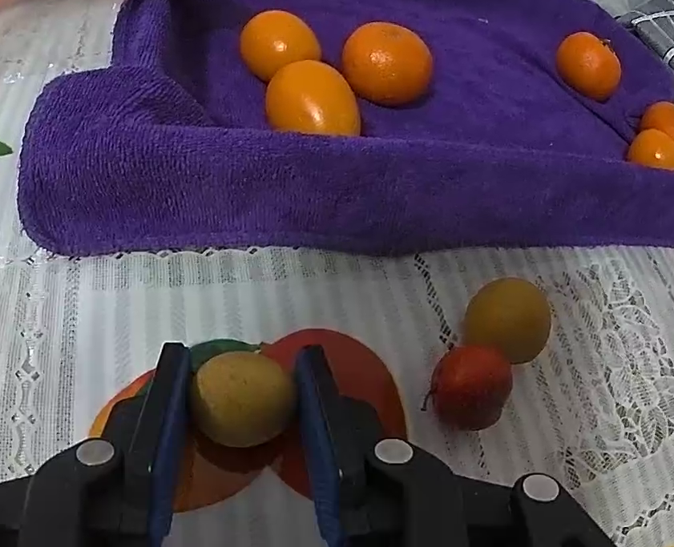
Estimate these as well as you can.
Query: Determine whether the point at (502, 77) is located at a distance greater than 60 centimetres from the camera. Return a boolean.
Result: False
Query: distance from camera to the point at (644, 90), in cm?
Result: 27.1 centimetres.
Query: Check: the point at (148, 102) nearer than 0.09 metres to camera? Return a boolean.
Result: False
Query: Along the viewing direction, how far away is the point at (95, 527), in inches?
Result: 2.3 inches.
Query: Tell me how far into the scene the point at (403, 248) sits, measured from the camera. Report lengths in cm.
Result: 16.1 centimetres.
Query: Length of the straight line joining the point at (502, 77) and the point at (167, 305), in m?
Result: 0.217 metres.
